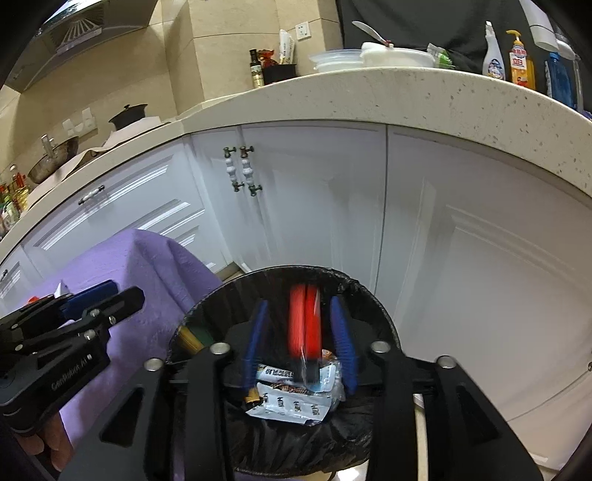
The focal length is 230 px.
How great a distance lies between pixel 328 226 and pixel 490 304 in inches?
11.41

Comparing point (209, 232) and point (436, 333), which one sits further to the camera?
point (209, 232)

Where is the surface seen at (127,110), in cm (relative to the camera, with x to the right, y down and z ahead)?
(-74.6, -60.2, 62.7)

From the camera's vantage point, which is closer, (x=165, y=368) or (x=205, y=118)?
(x=165, y=368)

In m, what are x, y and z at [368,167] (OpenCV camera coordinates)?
(0.088, -0.104, 0.269)

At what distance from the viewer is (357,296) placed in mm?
272

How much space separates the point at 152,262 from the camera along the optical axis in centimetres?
37.1

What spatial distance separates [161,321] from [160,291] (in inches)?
2.87

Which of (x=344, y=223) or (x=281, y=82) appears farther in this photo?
(x=344, y=223)

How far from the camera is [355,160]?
27.7 centimetres

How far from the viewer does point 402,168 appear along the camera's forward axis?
0.23 meters

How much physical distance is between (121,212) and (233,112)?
0.58 meters

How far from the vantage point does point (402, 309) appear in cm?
34.8

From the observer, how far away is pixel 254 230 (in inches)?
25.96

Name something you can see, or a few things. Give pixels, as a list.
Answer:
- blurred red packet [309,326]

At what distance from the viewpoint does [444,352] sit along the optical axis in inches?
11.83

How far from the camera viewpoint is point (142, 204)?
67.1 cm
